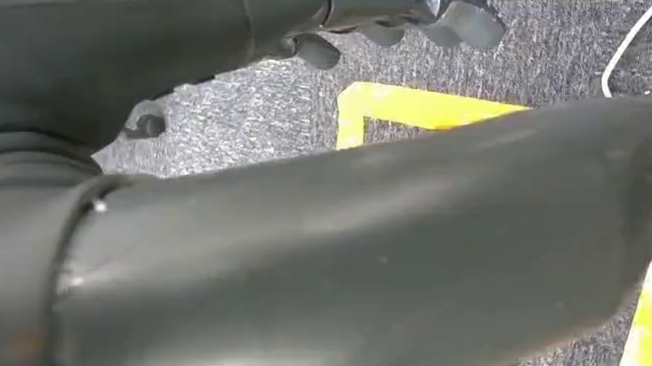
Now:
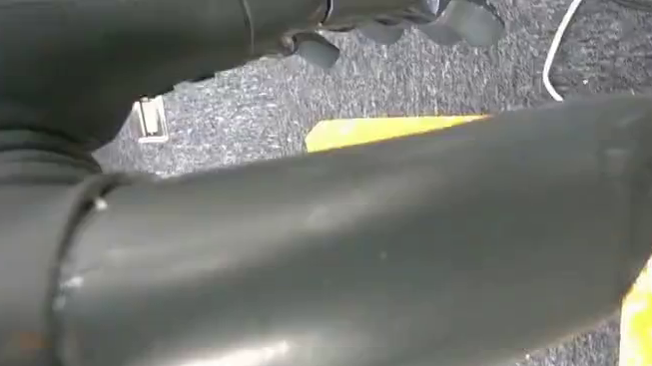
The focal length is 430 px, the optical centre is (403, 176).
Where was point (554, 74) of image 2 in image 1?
[615, 77]
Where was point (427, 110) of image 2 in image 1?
[470, 90]
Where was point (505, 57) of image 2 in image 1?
[565, 50]
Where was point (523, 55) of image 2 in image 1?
[585, 51]
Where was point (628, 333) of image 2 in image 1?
[632, 355]
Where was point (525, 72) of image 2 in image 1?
[583, 70]
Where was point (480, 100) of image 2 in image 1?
[529, 90]
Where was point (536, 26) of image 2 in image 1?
[606, 22]
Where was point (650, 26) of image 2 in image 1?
out of view
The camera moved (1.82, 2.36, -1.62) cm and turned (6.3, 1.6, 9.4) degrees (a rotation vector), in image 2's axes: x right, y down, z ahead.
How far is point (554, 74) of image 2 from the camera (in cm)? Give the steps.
Match in image 1: (615, 77)
Lens distortion: small
Corrected for the turn = (615, 77) rotated by (-6.3, -1.6, -9.4) degrees = (581, 96)
Disparity in x = 581 - 554 = 27 px
Pixels from centre = 581 - 403 = 178 px
Depth = (focal length × move right - pixels from centre × move ahead) / disparity = (430 × 1.82 - 178 × (-1.62)) / 27 = (782.6 - (-288.36)) / 27 = 1070.96 / 27 = 39.7 cm
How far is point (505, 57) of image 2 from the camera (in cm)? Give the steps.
Match in image 1: (565, 50)
Lens distortion: small
Corrected for the turn = (565, 50) rotated by (-6.3, -1.6, -9.4) degrees = (529, 78)
Disparity in x = 529 - 505 = 24 px
Pixels from centre = 529 - 403 = 126 px
Depth = (focal length × move right - pixels from centre × move ahead) / disparity = (430 × 1.82 - 126 × (-1.62)) / 24 = (782.6 - (-204.12)) / 24 = 986.72 / 24 = 41.1 cm
